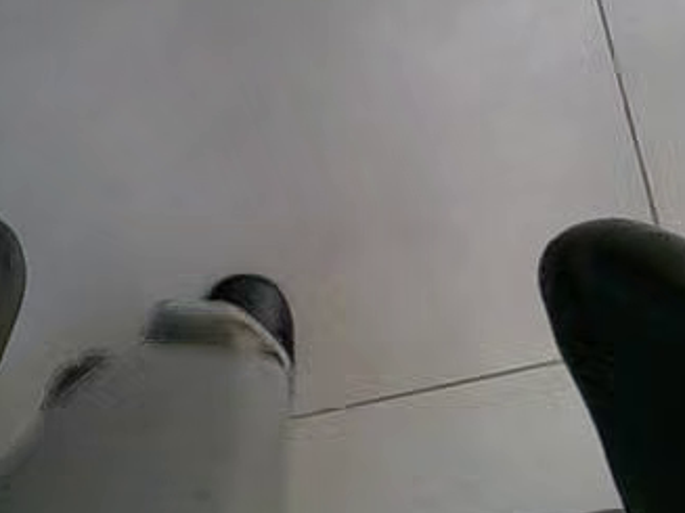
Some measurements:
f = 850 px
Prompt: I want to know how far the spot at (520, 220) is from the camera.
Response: 23.9 in.

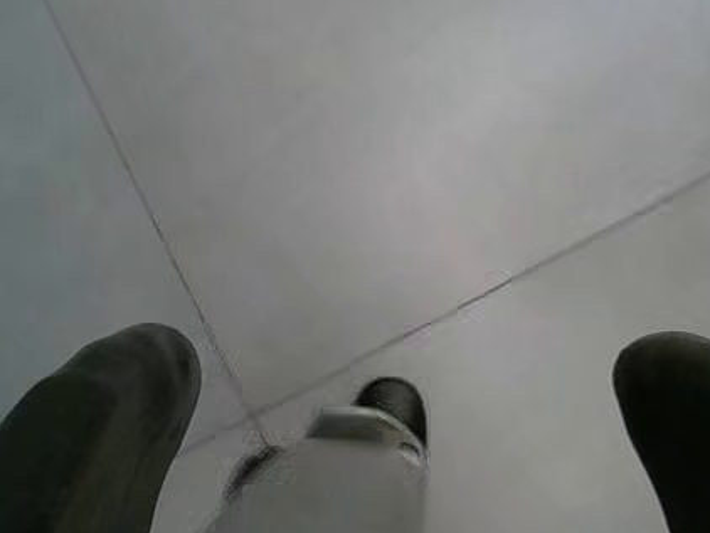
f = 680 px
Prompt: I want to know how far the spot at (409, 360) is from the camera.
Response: 23.1 in.

